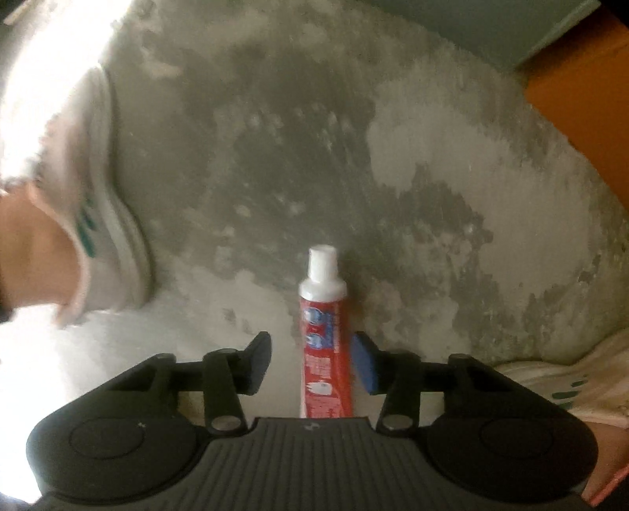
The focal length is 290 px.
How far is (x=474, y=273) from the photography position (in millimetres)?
148

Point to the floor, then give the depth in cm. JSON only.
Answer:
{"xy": [275, 138], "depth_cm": 14.2}

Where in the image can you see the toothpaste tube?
(325, 338)

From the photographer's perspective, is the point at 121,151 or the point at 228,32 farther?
the point at 121,151

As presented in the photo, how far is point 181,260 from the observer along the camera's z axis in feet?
0.556

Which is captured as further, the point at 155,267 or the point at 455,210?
the point at 155,267

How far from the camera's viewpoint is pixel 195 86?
0.137m

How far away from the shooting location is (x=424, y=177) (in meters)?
0.139

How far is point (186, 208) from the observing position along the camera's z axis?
16.0 centimetres

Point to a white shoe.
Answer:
[106, 220]

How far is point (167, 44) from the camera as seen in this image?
0.130 m

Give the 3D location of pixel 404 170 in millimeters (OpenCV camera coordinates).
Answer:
(47, -51, 140)

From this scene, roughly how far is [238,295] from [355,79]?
137 millimetres

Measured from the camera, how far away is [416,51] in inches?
4.63

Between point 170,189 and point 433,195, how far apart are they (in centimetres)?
15.0

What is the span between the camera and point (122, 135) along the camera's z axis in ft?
0.495

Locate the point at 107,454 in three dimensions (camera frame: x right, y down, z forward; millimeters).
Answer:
(-40, 36, 38)

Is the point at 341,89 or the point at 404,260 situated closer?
the point at 341,89

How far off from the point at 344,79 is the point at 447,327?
15.0 cm

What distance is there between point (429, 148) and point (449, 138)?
0.041 ft
